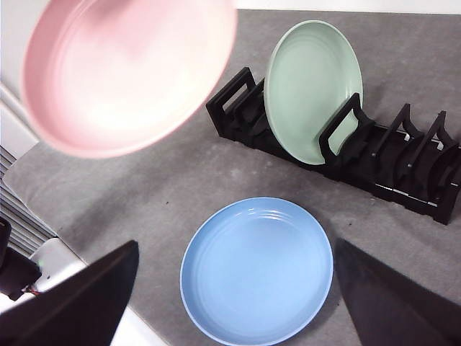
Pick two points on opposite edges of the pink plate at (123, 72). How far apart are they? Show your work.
Physical size ≈ 18.8 cm
Opposite edges: (19, 79), (218, 79)
Size in pixels = 218 - 19 = 199 px
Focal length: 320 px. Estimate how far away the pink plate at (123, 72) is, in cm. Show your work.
Distance = focal length × physical size / size in pixels = 320 × 18.8 / 199 = 30.2 cm
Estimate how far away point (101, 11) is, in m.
0.329
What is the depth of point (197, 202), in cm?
54.4
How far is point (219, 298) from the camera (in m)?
0.415
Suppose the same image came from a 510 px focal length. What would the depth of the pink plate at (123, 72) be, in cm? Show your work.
Distance = focal length × physical size / size in pixels = 510 × 18.8 / 199 = 48.2 cm
